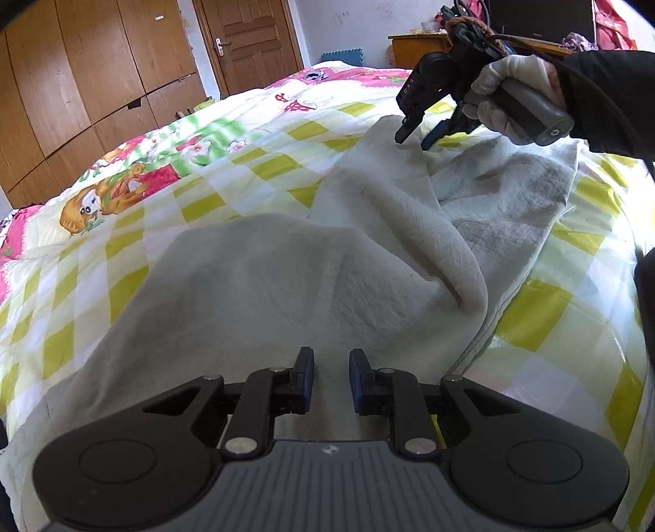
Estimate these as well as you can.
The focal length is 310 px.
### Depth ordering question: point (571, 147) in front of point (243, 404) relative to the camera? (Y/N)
N

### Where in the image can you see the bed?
(205, 180)

